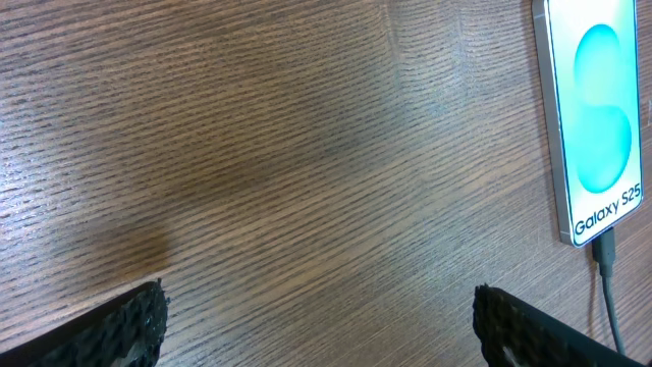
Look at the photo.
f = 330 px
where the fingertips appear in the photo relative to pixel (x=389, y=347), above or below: above
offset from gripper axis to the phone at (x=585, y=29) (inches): right by 5.2, up by 2.8
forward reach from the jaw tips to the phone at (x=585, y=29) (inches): 4.6
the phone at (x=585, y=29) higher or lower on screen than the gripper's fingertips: higher
